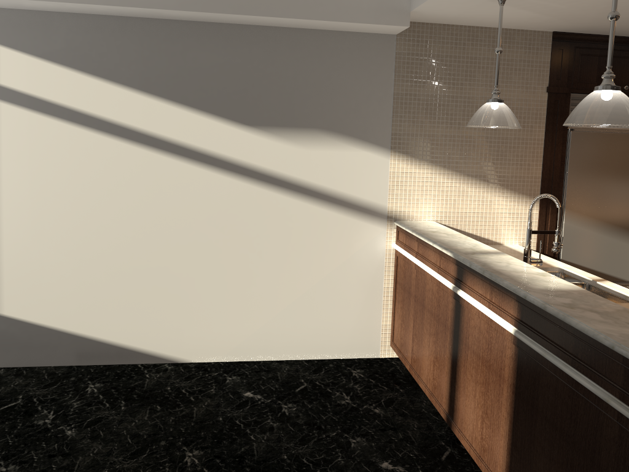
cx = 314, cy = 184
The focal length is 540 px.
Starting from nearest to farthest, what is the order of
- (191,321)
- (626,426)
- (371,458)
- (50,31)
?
(626,426) < (371,458) < (50,31) < (191,321)

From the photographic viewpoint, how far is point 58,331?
3.88 meters

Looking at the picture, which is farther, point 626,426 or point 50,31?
point 50,31

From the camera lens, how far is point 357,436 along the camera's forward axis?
314cm

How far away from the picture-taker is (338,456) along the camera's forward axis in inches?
116

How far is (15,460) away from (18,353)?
1217 millimetres

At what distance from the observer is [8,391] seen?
3511mm

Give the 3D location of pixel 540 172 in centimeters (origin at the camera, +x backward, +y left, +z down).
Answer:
(-431, -180, -10)

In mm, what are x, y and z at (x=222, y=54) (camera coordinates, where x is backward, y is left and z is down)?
(-3859, 658, -927)

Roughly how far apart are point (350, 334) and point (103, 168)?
222 cm

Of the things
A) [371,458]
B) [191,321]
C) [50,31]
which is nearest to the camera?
[371,458]

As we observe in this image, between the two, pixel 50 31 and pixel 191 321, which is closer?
pixel 50 31

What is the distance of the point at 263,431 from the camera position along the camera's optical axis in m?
3.15

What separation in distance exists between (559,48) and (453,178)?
4.28ft

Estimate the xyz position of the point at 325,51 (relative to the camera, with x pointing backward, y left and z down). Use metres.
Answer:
(-3.97, -0.08, -0.97)

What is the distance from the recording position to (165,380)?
3750mm

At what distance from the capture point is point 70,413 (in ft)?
10.7

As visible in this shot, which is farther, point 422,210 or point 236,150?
point 422,210

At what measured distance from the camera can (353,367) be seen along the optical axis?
4062 millimetres

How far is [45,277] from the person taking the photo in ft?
12.6

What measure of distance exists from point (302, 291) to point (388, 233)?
2.61 ft

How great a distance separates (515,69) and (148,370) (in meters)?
3.55

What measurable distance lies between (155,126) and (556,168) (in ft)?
10.2
